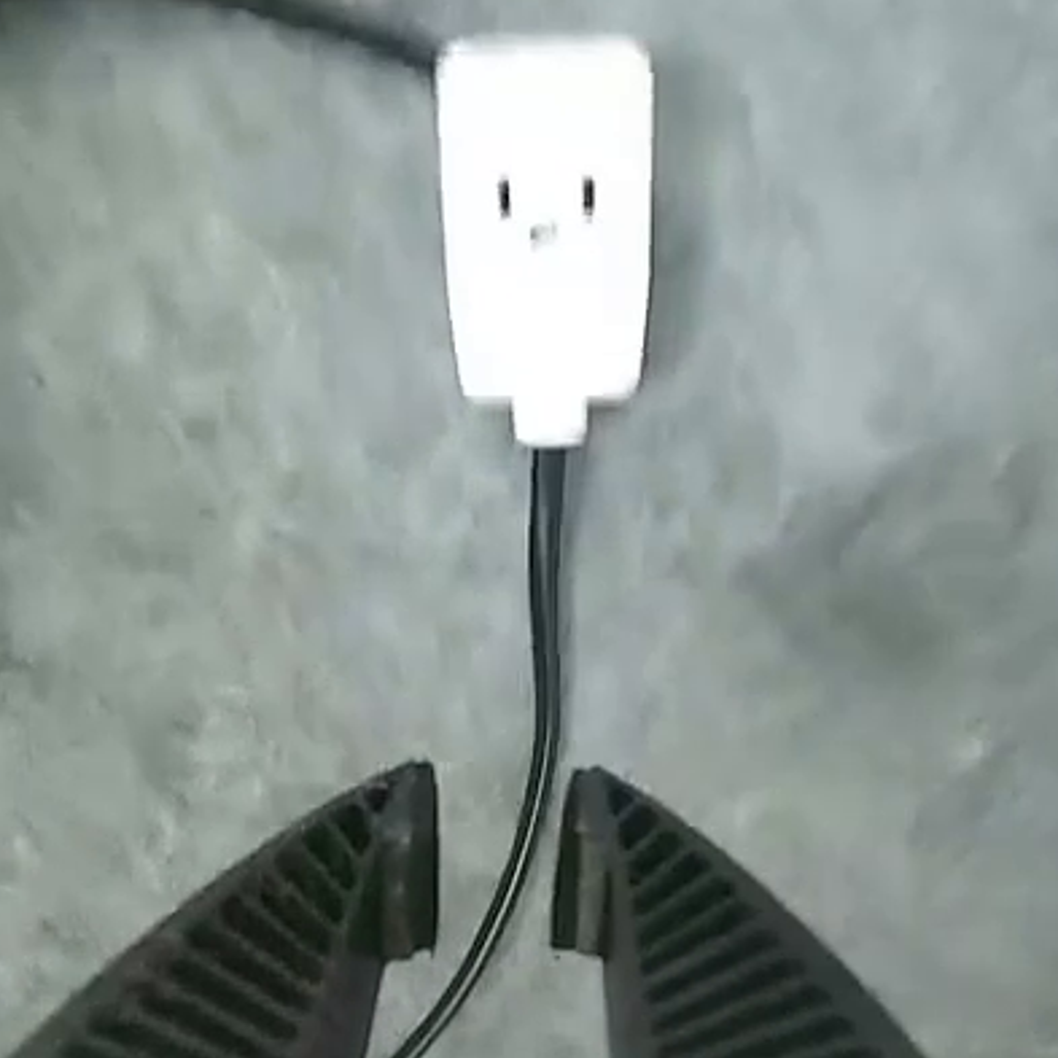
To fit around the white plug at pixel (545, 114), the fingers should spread 1.2 in.
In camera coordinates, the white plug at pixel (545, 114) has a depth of 6.9 in.
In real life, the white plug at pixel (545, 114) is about 2.3 in long.
